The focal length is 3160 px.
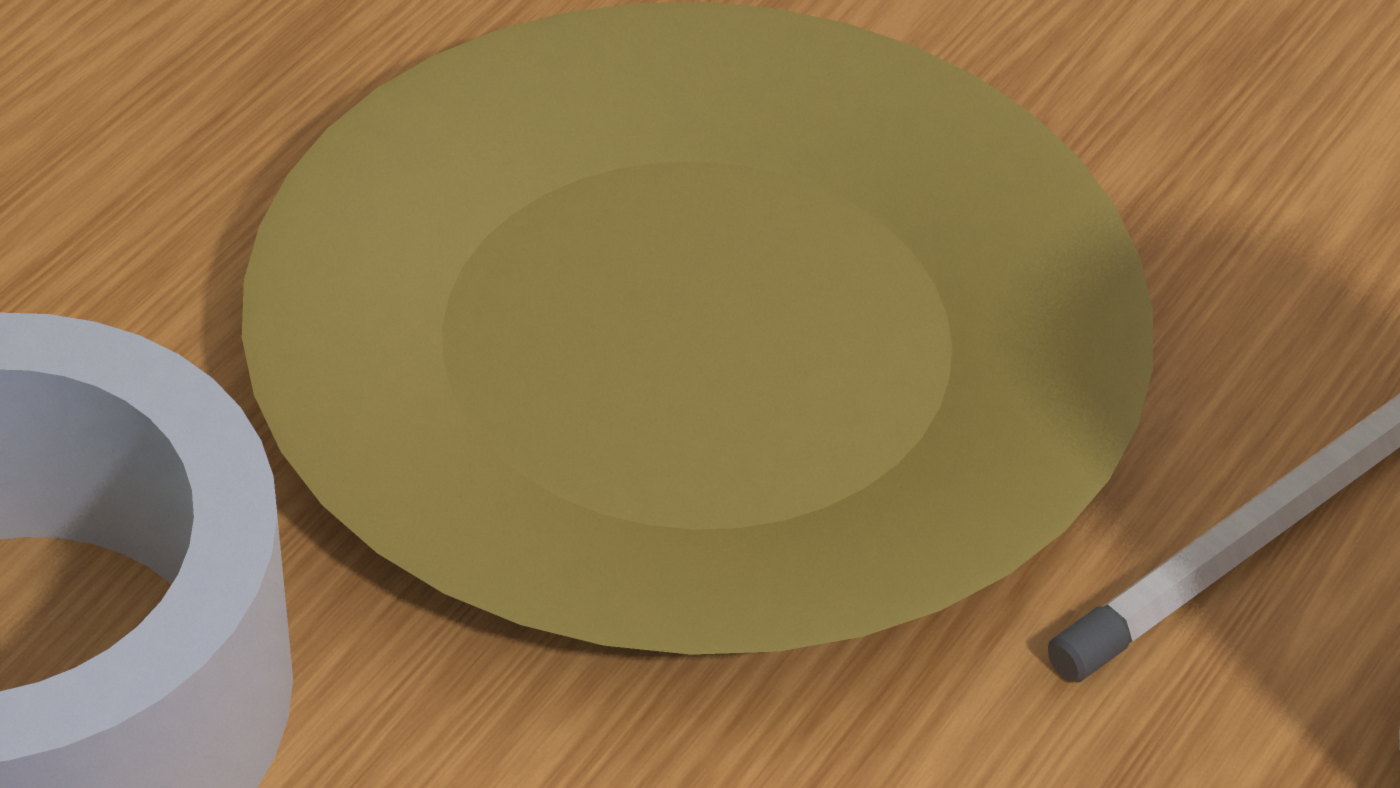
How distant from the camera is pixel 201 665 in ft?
1.771

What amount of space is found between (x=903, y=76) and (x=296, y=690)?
0.204 meters

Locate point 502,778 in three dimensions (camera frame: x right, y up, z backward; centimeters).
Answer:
(-3.7, -7.1, -58.5)

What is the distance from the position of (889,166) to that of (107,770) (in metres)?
0.237

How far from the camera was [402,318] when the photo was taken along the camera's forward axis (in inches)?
25.76

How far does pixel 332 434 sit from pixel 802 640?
4.13 inches

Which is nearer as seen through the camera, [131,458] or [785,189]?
[131,458]

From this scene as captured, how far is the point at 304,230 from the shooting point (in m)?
0.661

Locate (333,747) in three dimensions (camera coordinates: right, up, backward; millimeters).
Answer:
(-68, -66, -588)

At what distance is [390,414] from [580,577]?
5.8cm

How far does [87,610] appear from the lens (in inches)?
23.95

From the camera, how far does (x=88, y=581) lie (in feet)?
2.012

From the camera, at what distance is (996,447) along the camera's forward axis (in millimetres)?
631

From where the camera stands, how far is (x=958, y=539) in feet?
2.005

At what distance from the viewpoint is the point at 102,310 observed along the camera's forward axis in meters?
0.663

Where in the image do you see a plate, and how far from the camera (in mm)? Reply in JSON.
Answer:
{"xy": [697, 328], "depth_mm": 660}

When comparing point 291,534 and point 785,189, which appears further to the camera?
point 785,189

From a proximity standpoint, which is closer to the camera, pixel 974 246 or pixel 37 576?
pixel 37 576
